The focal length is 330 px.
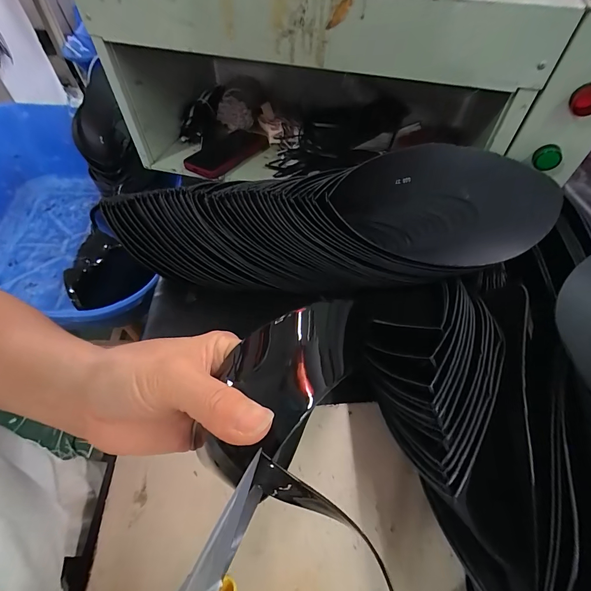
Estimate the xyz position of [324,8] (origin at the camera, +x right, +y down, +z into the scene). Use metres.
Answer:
(0.034, -0.331, 0.379)

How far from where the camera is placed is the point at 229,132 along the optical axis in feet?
2.29

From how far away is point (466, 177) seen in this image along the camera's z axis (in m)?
0.36

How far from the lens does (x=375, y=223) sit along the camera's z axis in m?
0.43

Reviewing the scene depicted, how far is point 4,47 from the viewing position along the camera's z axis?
171.9 cm

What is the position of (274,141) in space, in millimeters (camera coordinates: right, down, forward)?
(-41, -300, 643)

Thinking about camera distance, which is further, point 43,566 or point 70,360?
point 43,566

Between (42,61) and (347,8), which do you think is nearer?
(347,8)

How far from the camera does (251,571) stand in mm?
261

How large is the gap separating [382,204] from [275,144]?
0.33 m

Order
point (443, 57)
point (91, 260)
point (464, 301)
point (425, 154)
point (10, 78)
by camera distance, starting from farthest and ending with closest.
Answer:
point (10, 78)
point (91, 260)
point (443, 57)
point (425, 154)
point (464, 301)

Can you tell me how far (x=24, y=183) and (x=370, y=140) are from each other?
0.87m

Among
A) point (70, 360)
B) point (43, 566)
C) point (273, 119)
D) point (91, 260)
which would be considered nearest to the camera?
point (70, 360)

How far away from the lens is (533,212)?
13.04 inches

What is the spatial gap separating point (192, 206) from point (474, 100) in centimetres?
57.6

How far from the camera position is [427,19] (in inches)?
14.50

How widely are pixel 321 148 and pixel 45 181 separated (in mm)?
750

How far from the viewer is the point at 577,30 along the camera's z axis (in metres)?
0.33

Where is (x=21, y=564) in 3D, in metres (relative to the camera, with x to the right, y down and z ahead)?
(-0.165, 0.162, 0.198)

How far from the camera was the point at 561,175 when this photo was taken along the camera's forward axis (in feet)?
1.40

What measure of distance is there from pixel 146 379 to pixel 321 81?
0.67 m

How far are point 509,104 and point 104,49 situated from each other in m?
0.55

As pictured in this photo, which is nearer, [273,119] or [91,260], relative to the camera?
[91,260]
